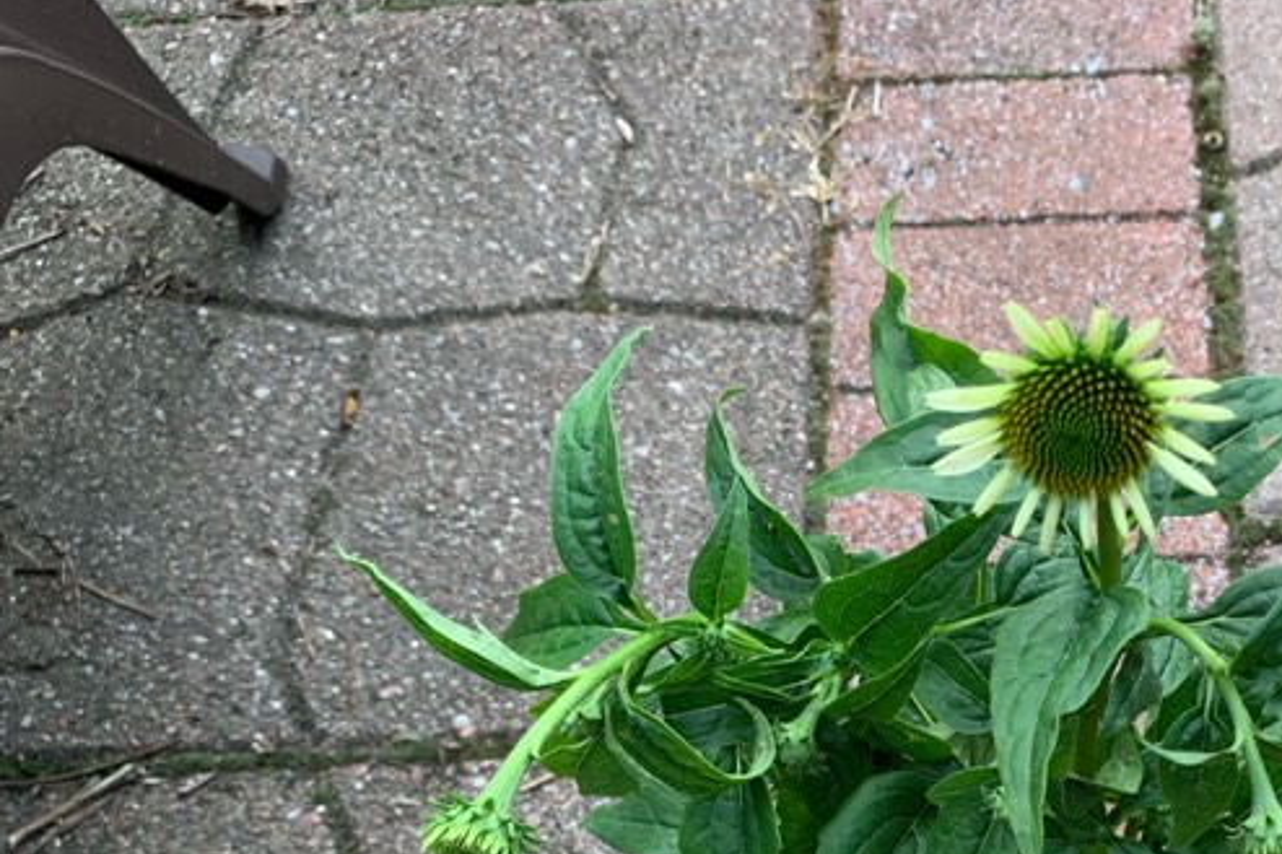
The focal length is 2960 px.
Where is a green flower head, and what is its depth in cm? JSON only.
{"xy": [1078, 424], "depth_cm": 85.3}
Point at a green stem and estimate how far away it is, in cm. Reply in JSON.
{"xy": [564, 712], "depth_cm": 85.1}
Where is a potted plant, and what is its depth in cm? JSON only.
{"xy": [987, 816], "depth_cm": 95.2}
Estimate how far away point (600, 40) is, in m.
1.80
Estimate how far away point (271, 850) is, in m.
1.49
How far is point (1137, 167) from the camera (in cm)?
171.5
